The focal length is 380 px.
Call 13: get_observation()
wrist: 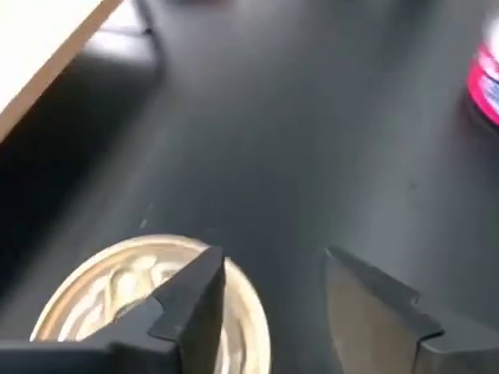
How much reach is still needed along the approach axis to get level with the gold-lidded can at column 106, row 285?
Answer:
It's 24 millimetres.
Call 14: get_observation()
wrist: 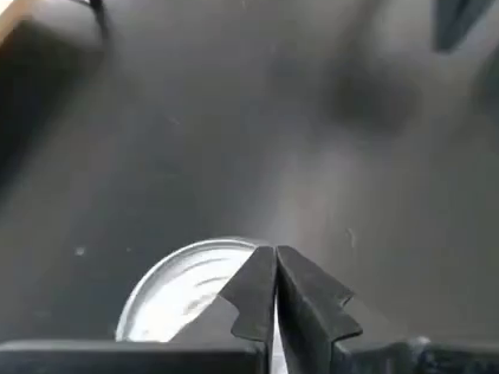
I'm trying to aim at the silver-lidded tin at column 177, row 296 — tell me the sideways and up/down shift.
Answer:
Shift 42 millimetres left and 51 millimetres down.
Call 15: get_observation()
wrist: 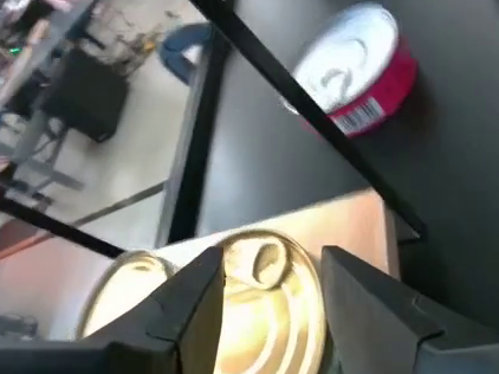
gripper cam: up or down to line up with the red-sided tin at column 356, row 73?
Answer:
Nudge it up.
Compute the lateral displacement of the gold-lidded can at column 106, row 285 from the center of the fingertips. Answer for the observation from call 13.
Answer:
60 millimetres left to line up with the gold-lidded can at column 106, row 285.
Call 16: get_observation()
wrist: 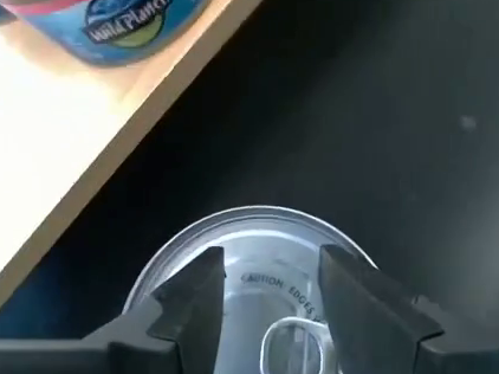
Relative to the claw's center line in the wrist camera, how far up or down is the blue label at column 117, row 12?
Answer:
Shift 70 millimetres up to line up.
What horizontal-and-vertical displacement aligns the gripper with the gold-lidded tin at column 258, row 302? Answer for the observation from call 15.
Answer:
You'd go 4 millimetres left and 34 millimetres down.
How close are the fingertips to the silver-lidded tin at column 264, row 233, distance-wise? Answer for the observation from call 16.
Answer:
26 millimetres, roughly.
